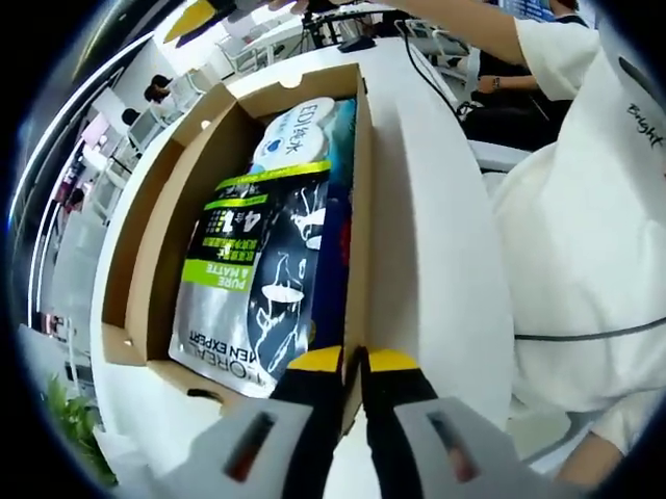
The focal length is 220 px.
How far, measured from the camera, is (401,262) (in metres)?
0.179

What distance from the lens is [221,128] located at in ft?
0.588

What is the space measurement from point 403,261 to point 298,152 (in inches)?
4.87

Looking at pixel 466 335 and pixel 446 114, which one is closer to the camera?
pixel 466 335

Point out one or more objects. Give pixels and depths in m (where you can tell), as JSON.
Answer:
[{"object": "brown cardboard shoe box", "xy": [361, 187]}, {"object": "white shirt", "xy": [583, 208]}, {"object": "white round pack", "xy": [297, 130], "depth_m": 0.171}]

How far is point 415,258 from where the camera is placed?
0.177m

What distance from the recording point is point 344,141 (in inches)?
6.70

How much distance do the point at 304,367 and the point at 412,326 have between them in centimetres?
10.1

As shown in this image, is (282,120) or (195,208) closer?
(195,208)

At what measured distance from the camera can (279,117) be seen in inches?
7.60

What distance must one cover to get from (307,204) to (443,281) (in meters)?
0.120

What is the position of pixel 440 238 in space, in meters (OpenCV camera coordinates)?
(0.079, -0.012, 0.178)

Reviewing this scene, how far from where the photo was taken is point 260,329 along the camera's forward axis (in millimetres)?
114

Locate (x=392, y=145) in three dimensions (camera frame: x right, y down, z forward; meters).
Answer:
(0.050, -0.124, 0.227)

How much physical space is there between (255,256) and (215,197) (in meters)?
0.083

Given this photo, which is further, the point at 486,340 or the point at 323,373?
the point at 486,340

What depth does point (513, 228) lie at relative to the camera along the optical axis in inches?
7.12

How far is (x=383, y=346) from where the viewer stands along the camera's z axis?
0.518 ft
